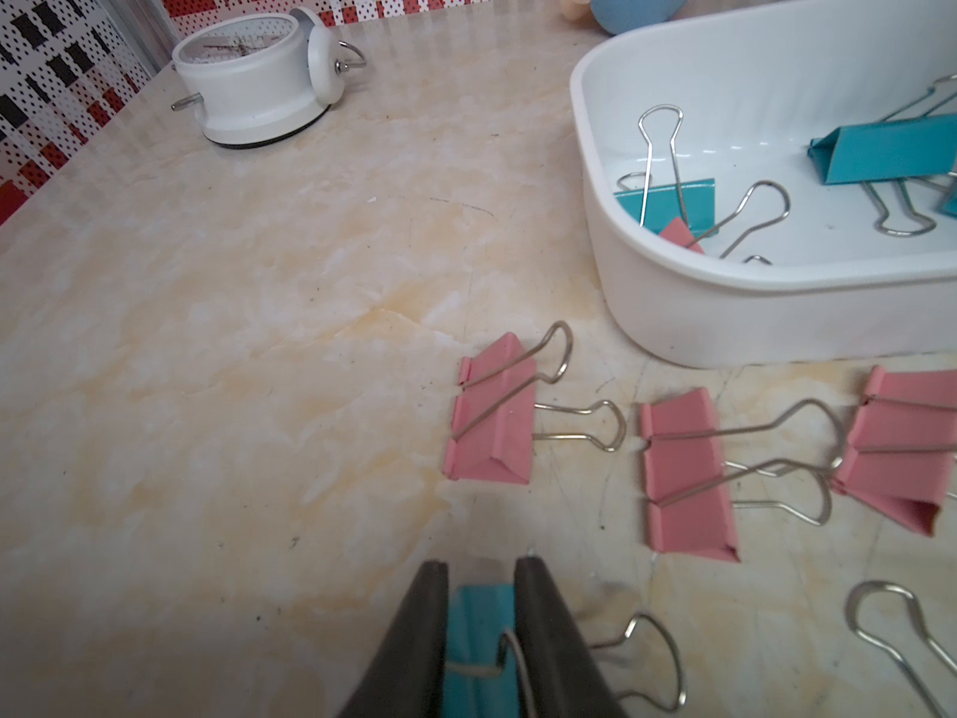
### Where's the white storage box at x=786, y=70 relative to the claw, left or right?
right

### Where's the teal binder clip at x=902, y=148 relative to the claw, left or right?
right

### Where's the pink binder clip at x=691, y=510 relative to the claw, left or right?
right

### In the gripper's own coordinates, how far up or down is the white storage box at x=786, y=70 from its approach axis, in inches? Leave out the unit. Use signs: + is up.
4.6

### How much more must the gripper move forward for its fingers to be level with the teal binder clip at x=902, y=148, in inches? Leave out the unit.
6.2

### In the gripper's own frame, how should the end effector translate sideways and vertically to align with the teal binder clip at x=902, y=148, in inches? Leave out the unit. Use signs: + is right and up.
[8.3, 3.3]

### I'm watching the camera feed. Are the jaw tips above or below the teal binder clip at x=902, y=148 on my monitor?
Below

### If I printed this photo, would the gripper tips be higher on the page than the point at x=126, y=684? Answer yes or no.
Yes

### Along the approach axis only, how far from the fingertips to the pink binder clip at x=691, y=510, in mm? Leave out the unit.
32

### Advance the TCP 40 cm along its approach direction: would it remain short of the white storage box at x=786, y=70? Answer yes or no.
No

